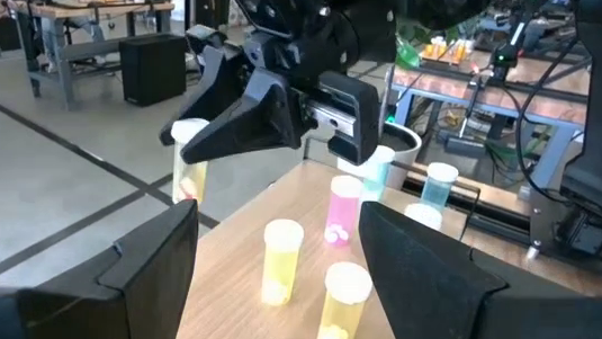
the white cap at <349, 285> lateral displacement from the fingertips: 4.6 cm to the right
TCP advance needed to reach the white cap at <349, 285>: 7.8 cm
in-hand camera vertical offset from the tool axis to the white cap at <349, 285>: 8.9 cm down
